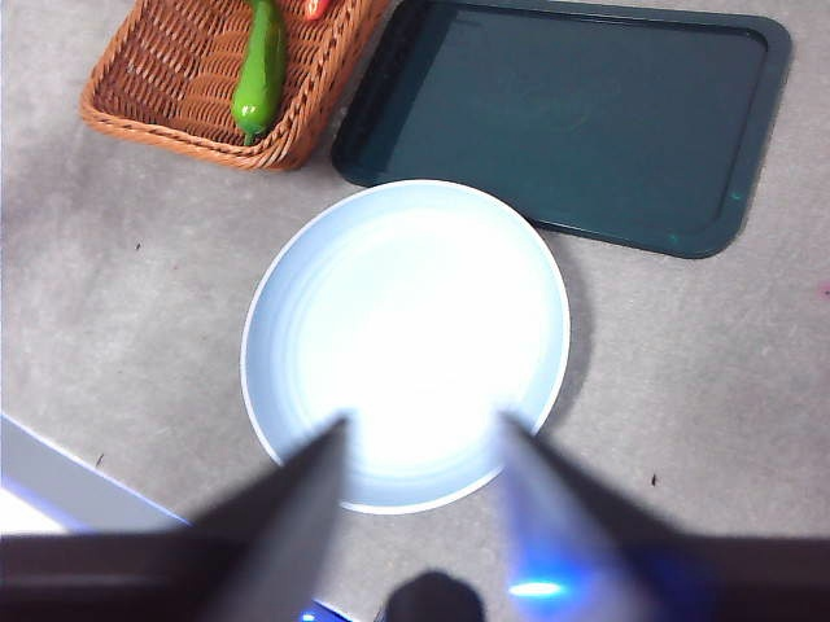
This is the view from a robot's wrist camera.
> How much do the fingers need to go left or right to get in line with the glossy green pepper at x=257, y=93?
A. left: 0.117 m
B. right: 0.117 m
A. left: 0.117 m
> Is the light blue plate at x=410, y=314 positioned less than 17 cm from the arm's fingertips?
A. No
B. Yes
A. No
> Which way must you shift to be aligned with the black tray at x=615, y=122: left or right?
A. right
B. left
A. right
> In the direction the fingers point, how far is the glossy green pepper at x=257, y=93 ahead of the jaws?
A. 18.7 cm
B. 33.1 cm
B. 33.1 cm
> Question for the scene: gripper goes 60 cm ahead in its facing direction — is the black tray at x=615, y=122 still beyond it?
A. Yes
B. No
B. No
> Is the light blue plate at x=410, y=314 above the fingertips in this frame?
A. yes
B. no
A. yes
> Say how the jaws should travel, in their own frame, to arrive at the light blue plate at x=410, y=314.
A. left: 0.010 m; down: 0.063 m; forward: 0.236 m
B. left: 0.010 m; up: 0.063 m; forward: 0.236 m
A. left: 0.010 m; down: 0.063 m; forward: 0.236 m
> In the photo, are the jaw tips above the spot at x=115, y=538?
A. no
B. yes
B. yes
